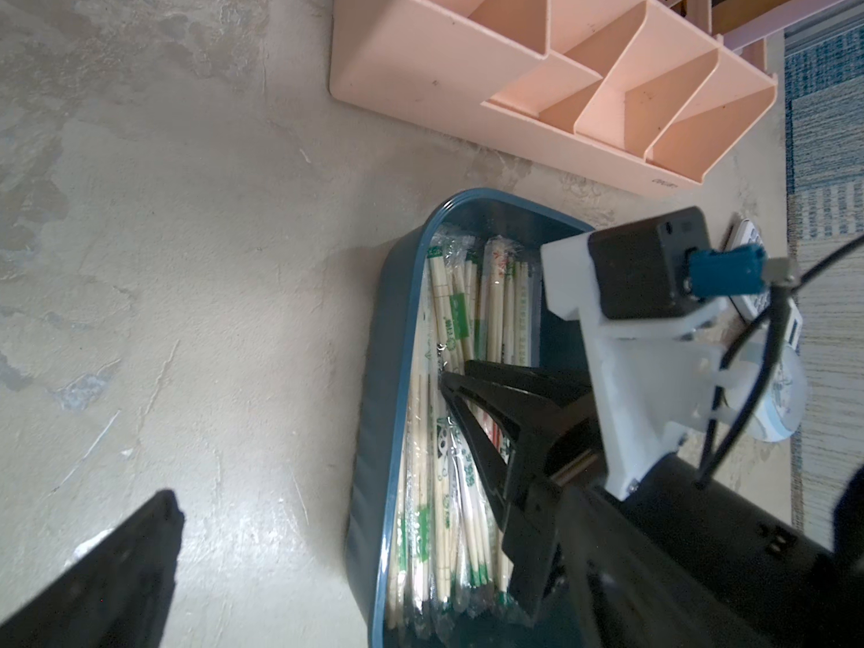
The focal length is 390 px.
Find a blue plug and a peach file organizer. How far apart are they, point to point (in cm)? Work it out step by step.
Blue plug: pixel (724, 273), depth ≈ 11.9 cm
Peach file organizer: pixel (523, 54), depth ≈ 17.9 cm
Gap across the image ≈ 10.5 cm
Depth gap = 17.9 − 11.9 = 6.0 cm
Total distance = √(gap across the image² + depth gap²) = √(10.5² + 6.0²) = 12.1 cm
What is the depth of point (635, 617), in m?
0.07
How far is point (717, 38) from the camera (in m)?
0.25
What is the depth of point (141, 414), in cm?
19.0
